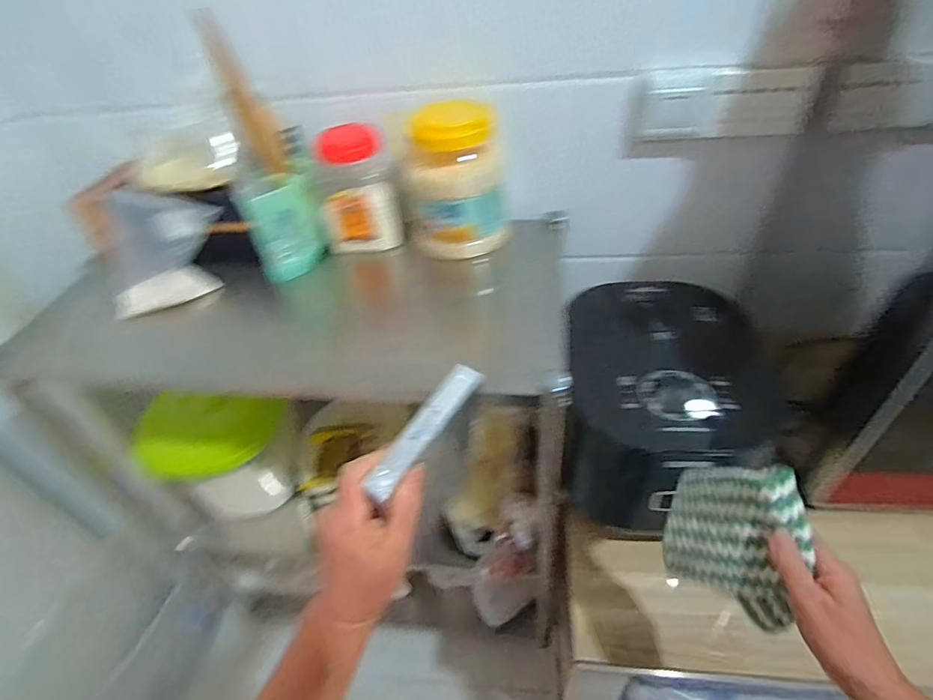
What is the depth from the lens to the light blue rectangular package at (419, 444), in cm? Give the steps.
Edge pixels: (472, 369), (369, 499)
Actual span across the view ≈ 11.9 cm
Span in the image = sqrt((472 - 369)^2 + (499 - 369)^2) = 166 px
Focal length ≈ 490 px
Depth = focal length * actual span / span in the image = 490 * 11.9 / 166 = 35.1 cm
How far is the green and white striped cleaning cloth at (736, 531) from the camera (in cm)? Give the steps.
Edge pixels: (769, 464), (769, 632)
Actual span across the view ≈ 14.4 cm
Span in the image = 632 - 464 = 168 px
Depth = focal length * actual span / span in the image = 490 * 14.4 / 168 = 42.0 cm
